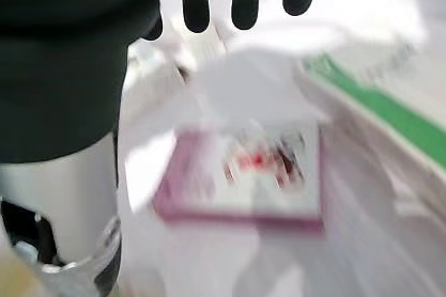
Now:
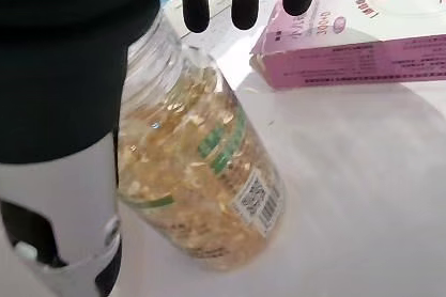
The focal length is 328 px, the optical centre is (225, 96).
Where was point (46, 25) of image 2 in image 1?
on the gripper
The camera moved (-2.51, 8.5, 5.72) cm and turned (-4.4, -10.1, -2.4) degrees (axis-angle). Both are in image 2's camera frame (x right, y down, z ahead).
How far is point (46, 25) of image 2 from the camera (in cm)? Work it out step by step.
Match in image 1: it moves with the camera, so can't triangulate
Estimated depth ≈ 5.2 cm
